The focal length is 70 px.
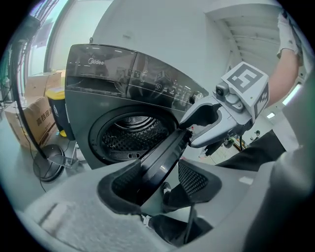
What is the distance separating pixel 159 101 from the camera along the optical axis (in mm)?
241

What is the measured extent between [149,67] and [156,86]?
0.057m

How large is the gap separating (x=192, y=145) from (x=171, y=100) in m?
0.176

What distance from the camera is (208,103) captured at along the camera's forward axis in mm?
147

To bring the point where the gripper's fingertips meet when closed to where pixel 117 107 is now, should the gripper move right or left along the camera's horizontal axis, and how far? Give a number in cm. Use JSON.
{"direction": "left", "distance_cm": 13.3}

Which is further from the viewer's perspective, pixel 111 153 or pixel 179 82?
pixel 111 153

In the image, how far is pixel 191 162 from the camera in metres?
0.072

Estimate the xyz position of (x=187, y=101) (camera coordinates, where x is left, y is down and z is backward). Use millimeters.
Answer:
(-123, -92, -291)

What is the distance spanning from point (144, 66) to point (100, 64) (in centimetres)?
11.6

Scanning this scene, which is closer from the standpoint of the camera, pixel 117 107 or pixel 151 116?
pixel 117 107

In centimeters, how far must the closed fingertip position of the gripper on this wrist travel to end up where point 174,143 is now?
2.9

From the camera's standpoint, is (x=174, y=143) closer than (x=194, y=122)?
Yes

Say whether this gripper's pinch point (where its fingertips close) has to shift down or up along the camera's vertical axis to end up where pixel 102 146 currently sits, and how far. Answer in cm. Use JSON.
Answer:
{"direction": "down", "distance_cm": 5.2}

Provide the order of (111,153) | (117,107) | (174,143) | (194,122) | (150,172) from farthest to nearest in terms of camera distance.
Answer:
1. (111,153)
2. (117,107)
3. (194,122)
4. (174,143)
5. (150,172)

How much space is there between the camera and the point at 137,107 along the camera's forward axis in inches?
9.08

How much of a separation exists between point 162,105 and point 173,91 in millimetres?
62

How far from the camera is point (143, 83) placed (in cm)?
19.2

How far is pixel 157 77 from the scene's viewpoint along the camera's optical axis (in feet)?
0.642

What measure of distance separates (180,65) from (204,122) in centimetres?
19.5

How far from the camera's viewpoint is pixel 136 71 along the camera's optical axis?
0.556ft

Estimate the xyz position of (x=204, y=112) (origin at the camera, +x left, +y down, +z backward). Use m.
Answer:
(-0.113, -0.029, -0.166)

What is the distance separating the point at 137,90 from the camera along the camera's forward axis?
0.198 meters

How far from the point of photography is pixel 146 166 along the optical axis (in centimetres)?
9.2

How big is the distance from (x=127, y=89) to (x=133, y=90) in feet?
0.055

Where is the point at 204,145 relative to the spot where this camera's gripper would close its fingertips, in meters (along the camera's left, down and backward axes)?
(-0.080, -0.014, -0.017)

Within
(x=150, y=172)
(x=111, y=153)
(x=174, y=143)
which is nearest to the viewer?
(x=150, y=172)

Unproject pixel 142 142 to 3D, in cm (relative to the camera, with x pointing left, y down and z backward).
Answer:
(10.5, 12.6, -48.4)
